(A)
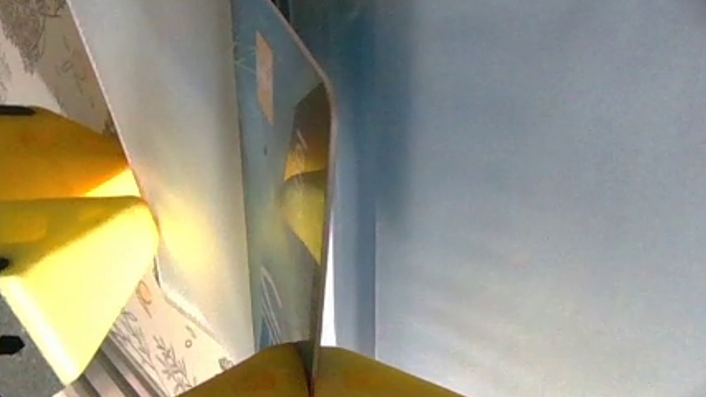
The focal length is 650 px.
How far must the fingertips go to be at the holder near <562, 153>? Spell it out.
Two inches
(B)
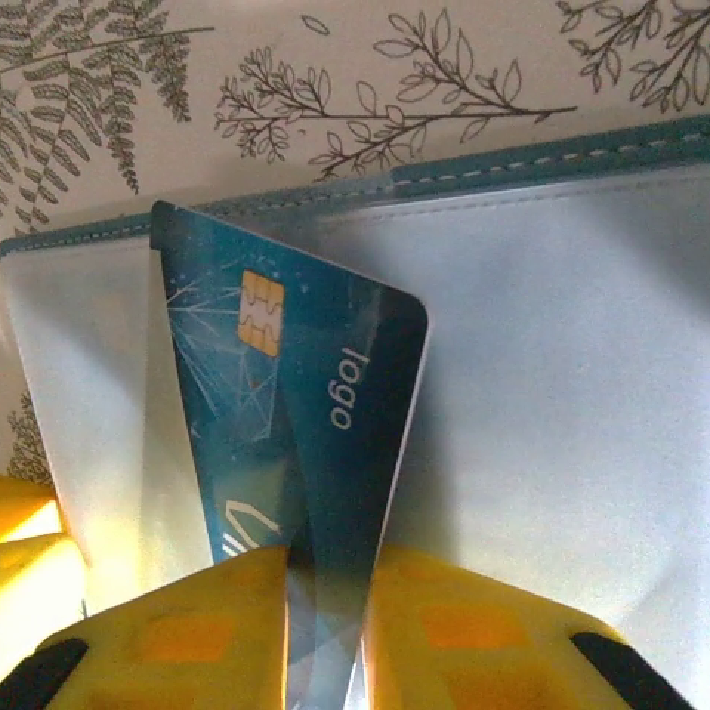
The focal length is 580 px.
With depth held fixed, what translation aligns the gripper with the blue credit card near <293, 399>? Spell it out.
Zero inches left / one inch up
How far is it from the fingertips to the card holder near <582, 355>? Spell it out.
Two inches
